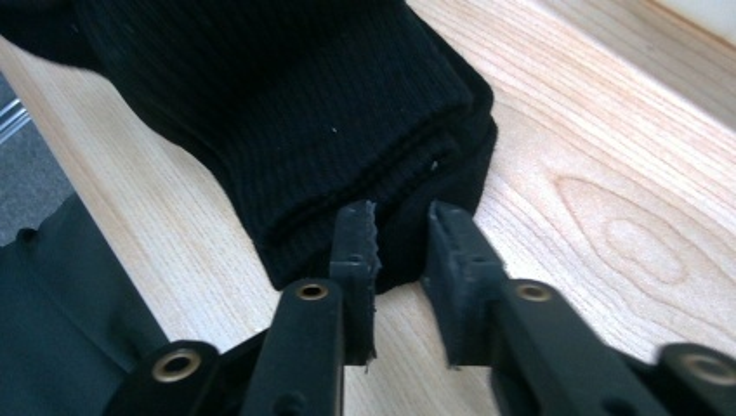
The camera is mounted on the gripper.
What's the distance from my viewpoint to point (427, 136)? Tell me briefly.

Point (427, 136) sits 3.8 inches from the camera.

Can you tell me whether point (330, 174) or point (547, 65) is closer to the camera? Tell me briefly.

Comparing point (330, 174) with point (547, 65), the nearer to the camera is point (330, 174).

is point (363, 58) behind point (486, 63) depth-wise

No.

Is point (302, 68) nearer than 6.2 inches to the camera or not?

Yes.

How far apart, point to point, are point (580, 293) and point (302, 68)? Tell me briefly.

Taking depth into account, point (580, 293) and point (302, 68) are 4.1 inches apart.

